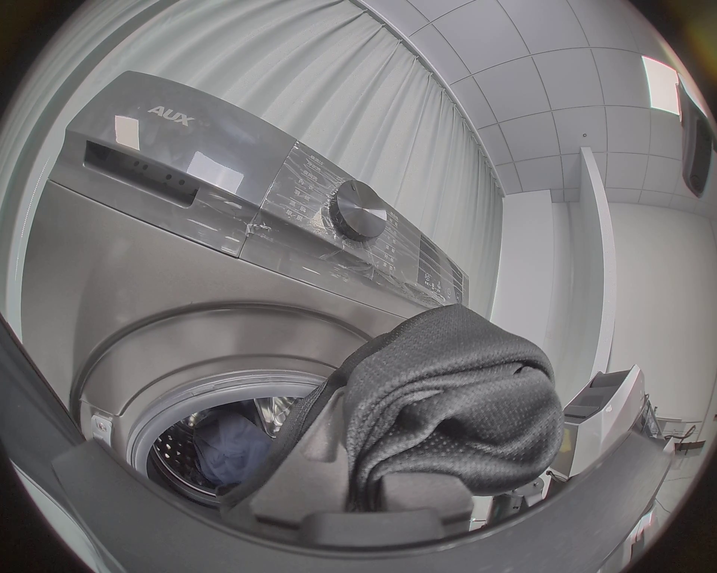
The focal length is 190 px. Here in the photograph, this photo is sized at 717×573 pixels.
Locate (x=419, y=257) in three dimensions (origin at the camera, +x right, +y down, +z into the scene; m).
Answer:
(0.081, -0.036, 0.249)

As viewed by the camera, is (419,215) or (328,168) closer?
(328,168)

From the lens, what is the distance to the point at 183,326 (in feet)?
0.38

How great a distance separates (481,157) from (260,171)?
2.83 metres

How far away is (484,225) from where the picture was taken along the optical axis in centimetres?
186.3

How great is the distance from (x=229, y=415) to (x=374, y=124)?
1.37 metres

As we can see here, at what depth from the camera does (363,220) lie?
0.17 m

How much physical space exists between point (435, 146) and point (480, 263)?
122.4 centimetres

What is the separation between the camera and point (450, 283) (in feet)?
0.99

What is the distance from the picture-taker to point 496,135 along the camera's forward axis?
1.62 meters

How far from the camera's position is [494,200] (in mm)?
2174

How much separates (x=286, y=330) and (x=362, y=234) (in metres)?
0.11

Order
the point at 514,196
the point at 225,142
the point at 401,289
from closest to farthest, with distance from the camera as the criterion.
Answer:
the point at 225,142
the point at 401,289
the point at 514,196

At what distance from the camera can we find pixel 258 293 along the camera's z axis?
142mm

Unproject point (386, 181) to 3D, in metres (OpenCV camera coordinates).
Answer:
(0.154, -0.557, 0.961)

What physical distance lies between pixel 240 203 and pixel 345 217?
8.4 centimetres

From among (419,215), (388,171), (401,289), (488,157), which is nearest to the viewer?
(401,289)

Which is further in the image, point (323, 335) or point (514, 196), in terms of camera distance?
point (514, 196)

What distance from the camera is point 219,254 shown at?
0.12 m

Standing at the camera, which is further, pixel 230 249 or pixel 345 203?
pixel 345 203

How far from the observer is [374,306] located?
21.0 centimetres

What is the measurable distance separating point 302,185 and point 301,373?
0.18m

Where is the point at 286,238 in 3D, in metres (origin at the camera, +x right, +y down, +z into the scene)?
(-0.057, -0.038, 0.148)
